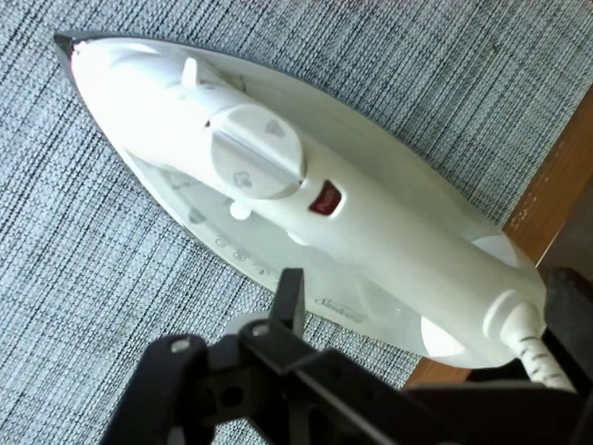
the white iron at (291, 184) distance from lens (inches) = 5.8
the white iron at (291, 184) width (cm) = 10.3
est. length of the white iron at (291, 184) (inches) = 9.7
